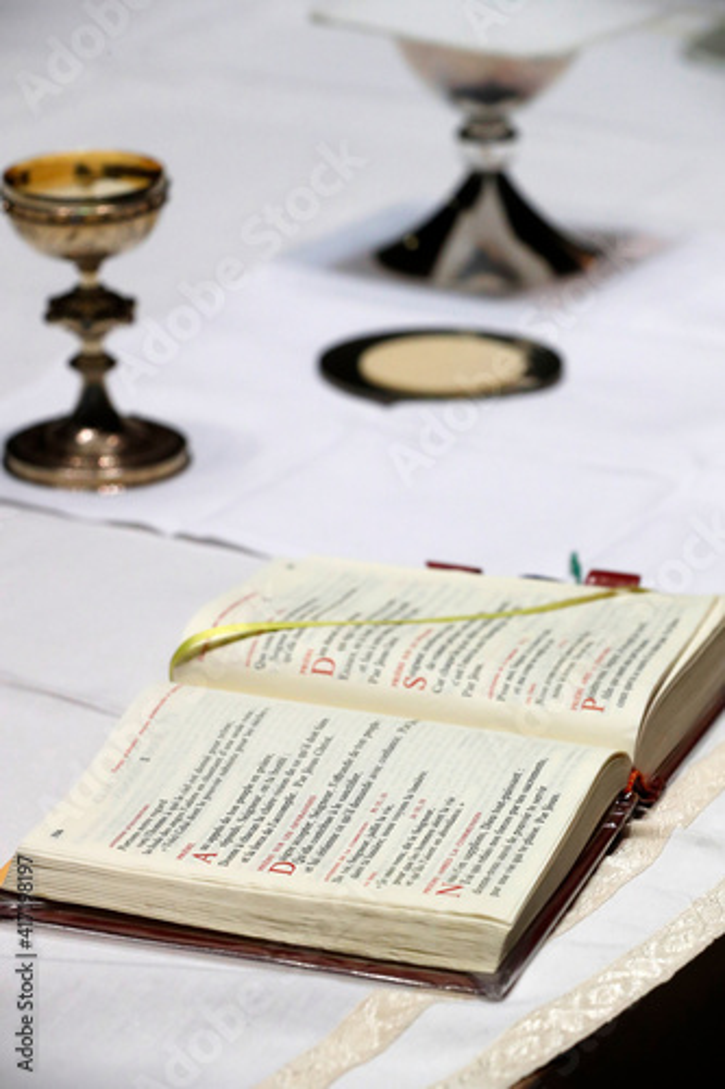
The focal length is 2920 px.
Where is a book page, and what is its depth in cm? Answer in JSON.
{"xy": [314, 809], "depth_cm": 106.2}
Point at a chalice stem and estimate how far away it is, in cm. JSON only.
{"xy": [94, 395], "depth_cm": 142.5}
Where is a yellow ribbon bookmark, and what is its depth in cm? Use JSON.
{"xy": [292, 626], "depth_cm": 115.3}
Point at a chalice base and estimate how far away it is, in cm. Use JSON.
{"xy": [486, 242], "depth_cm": 172.7}
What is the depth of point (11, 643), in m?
1.243
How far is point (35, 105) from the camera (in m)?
2.263
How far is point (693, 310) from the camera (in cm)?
165.4
